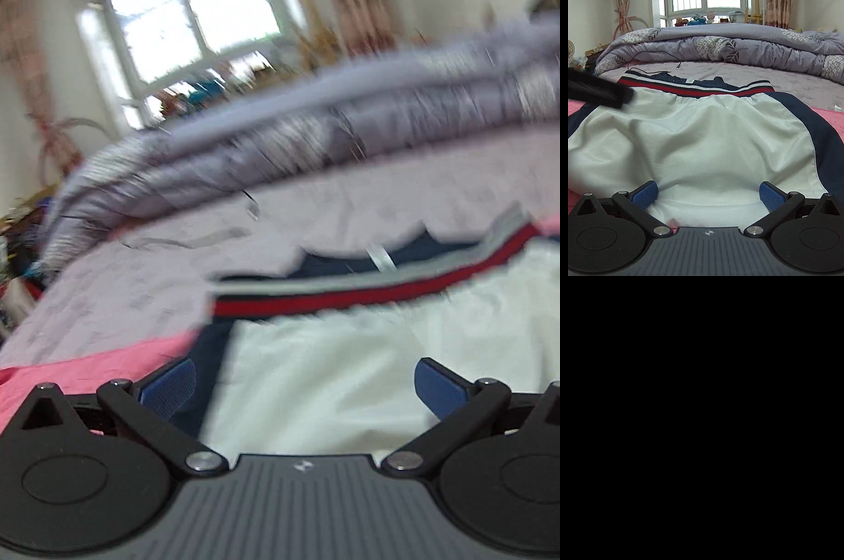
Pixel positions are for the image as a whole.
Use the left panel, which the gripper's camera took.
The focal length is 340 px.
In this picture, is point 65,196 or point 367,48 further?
point 367,48

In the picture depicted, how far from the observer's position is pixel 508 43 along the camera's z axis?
0.616 metres

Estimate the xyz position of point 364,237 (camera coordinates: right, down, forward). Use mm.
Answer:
(114, -58, 451)

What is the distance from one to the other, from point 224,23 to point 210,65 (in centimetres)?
41.3

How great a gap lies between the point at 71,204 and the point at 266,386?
2.897 feet

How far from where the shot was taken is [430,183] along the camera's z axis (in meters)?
0.541

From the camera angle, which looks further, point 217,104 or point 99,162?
point 217,104

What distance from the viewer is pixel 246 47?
2.366 meters

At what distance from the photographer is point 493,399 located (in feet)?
0.245

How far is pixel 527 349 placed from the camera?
0.572 feet

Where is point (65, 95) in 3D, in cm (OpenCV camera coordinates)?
(-152.0, -126.5, 178.0)

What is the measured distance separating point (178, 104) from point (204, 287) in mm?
2580

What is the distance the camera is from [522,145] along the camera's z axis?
56.6cm

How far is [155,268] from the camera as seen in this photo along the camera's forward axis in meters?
0.594

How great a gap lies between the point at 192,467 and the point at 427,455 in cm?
4.7

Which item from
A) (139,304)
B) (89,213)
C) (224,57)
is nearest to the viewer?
(139,304)

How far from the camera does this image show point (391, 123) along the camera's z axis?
2.189ft

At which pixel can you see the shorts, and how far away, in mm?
(396, 349), 207 mm
